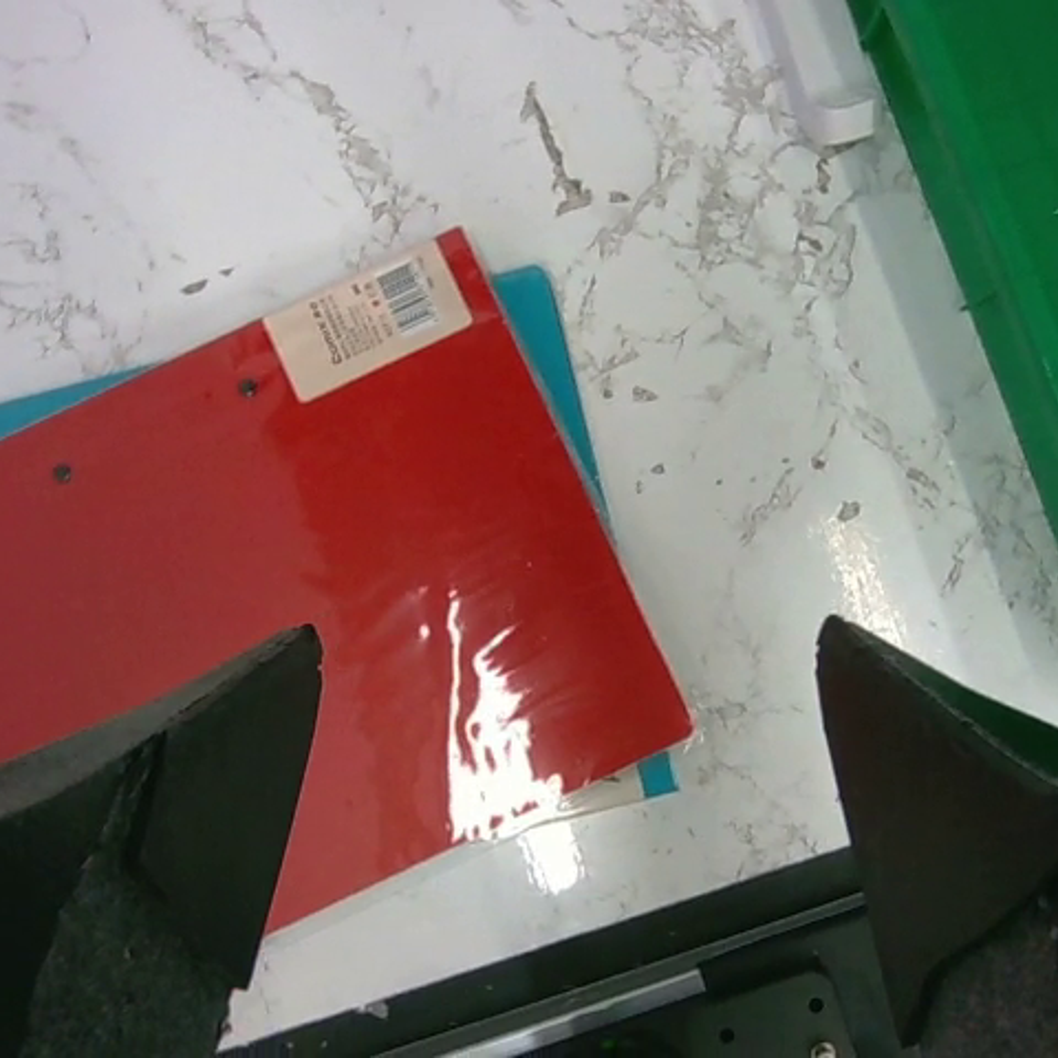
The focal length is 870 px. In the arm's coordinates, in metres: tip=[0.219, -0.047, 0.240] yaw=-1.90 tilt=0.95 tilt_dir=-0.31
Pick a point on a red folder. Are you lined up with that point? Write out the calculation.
Red folder: at (58, 578)
Going straight down, the gripper lands at: (585, 612)
Offset right in the image ≈ -0.221 m
Offset up in the image ≈ 0.014 m
Image right, in the arm's axes = (cos(yaw), sin(yaw)) = (cos(-1.90), sin(-1.90)) = (-0.323, -0.946)
Image up, in the arm's axes = (-sin(yaw), cos(yaw)) = (0.946, -0.323)
Move = offset right · image right + offset up · image up = -0.221 · (-0.323, -0.946) + 0.014 · (0.946, -0.323) = (0.085, 0.205) m
Target = tip + move = (0.219, -0.047) + (0.085, 0.205) = (0.304, 0.158) m
Distance to move = √(0.085² + 0.205²) = 0.222 m
Lined up (within 0.02 m)? 0.222 ≥ 0.02, so no
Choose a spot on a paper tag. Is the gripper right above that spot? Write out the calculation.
Paper tag: at (371, 320)
Going straight down, the gripper lands at: (585, 612)
Offset right in the image ≈ -0.089 m
Offset up in the image ≈ 0.123 m
Image right, in the arm's axes = (cos(yaw), sin(yaw)) = (cos(-1.90), sin(-1.90)) = (-0.323, -0.946)
Image up, in the arm's axes = (-sin(yaw), cos(yaw)) = (0.946, -0.323)
Move = offset right · image right + offset up · image up = -0.089 · (-0.323, -0.946) + 0.123 · (0.946, -0.323) = (0.145, 0.044) m
Target = tip + move = (0.219, -0.047) + (0.145, 0.044) = (0.364, -0.003) m
Distance to move = √(0.145² + 0.044²) = 0.152 m
Lined up (within 0.02 m)? 0.152 ≥ 0.02, so no
